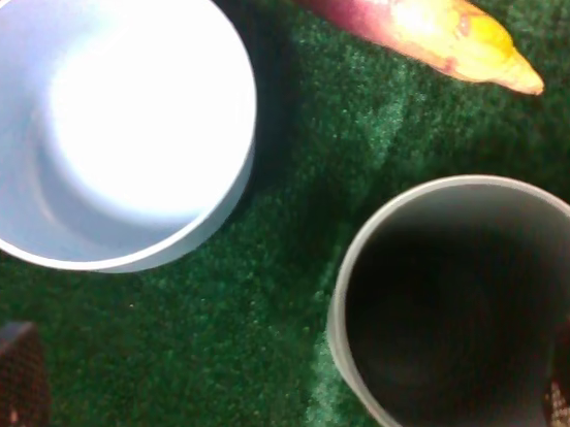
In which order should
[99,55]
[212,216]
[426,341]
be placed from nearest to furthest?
[212,216], [426,341], [99,55]

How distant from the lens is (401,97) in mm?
268

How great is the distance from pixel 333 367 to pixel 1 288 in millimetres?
137

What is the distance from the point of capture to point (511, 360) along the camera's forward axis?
8.31 inches

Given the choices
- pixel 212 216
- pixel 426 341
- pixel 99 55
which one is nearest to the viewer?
pixel 212 216

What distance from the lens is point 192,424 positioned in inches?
9.59

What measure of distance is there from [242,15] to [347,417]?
0.570 feet

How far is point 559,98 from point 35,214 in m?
0.219

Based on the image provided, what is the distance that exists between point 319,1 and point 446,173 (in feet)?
0.289

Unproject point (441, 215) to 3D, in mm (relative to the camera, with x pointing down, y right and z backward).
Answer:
(0, 48, -194)

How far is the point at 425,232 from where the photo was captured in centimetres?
22.1

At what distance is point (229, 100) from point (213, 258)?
0.065 meters

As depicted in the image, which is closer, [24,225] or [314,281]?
[24,225]

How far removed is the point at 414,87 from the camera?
10.57 inches

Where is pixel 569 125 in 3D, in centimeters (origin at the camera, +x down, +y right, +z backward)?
(-3.7, 11.8, -26.6)

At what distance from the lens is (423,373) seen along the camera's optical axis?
9.52 inches

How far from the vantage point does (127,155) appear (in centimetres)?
26.3

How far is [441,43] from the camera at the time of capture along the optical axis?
24.9 cm

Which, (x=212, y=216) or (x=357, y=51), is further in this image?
(x=357, y=51)

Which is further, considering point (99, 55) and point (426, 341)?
point (99, 55)

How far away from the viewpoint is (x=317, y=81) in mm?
269

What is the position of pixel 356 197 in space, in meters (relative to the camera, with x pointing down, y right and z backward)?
(-0.007, 0.029, -0.259)

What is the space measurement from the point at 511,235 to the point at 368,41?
120mm
